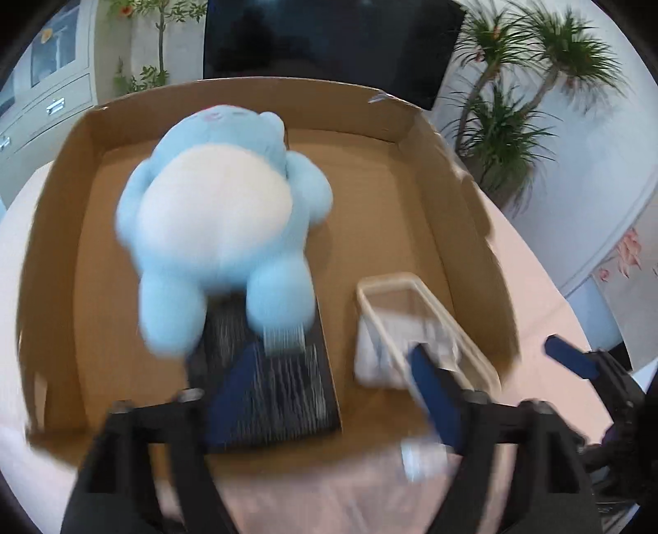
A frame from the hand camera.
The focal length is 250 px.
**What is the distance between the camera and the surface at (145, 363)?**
Seen from the camera, the surface at (145, 363) lies at a depth of 15.8 centimetres.

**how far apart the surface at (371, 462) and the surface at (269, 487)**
The 3D distance between the surface at (371, 462) and the surface at (269, 487) comes to 8.9 centimetres.

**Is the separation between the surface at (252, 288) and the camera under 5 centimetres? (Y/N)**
N

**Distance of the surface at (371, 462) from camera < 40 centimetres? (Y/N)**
Y

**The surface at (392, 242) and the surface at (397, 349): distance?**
Measured point to point, the surface at (392, 242) and the surface at (397, 349) are 11.4 centimetres apart.

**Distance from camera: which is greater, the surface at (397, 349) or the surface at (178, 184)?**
From the camera's viewpoint, the farther of the surface at (397, 349) and the surface at (178, 184) is the surface at (397, 349).

